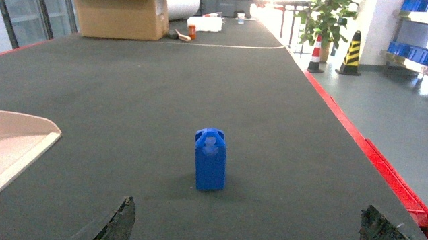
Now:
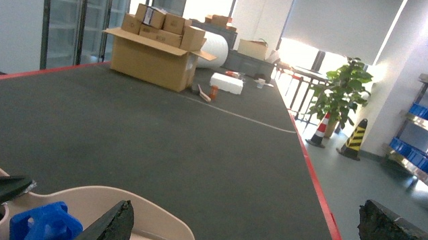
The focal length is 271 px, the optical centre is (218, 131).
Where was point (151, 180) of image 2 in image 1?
[143, 105]
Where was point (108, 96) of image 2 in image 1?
[84, 56]
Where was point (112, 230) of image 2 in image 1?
on the gripper
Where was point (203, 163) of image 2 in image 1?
[192, 84]
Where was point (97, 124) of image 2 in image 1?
[78, 77]
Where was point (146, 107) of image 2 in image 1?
[125, 56]
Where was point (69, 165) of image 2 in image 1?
[57, 109]
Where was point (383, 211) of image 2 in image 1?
on the gripper
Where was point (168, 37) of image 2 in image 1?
out of view
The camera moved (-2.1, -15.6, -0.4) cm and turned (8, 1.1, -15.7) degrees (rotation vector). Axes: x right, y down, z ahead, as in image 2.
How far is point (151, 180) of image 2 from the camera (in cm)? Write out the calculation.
Match in image 1: (143, 105)
Lens distortion: small
Corrected for the turn = (143, 105) rotated by (-8, -1.1, 15.7) degrees = (143, 122)
Shift in y = 122 - 180 = -58 px
Pixels from centre = 122 - 131 = -9 px
Depth = (focal length · move down - pixels from centre · move ahead) / shift = (271 · (-15.6) - (-9) · (-0.4)) / (-58) = (-4227.6 - 3.6) / (-58) = -4231.2 / (-58) = 73.0 cm
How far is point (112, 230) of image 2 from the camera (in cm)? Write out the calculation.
Match in image 1: it moves with the camera, so can't triangulate
Estimated depth ≈ 8.3 cm
